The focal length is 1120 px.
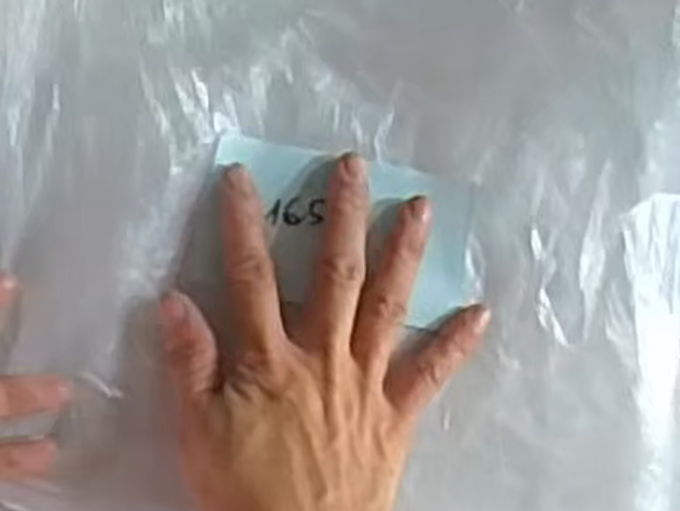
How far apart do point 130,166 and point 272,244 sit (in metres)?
0.06

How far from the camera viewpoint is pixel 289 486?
37.1cm

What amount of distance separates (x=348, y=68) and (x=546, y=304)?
12.2 cm

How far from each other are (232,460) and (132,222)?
0.330 ft

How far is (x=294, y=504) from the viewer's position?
0.37 m

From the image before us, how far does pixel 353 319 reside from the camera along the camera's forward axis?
0.41m

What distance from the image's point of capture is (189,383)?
39.9 centimetres

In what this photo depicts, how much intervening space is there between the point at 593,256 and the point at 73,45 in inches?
8.68

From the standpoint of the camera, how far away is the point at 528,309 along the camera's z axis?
17.75 inches

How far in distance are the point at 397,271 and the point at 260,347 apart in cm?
6.3

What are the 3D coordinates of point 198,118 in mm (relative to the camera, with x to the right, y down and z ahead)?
(-54, -51, 422)

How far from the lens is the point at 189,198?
42.3 centimetres

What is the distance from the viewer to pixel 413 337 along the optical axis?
1.418 feet

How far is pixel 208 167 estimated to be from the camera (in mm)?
425

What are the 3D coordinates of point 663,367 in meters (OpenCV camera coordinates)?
(0.128, 0.045, 0.450)

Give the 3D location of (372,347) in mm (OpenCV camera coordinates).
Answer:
(12, 34, 416)

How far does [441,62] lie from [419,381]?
12.6 cm

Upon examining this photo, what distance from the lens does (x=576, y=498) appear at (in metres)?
0.44
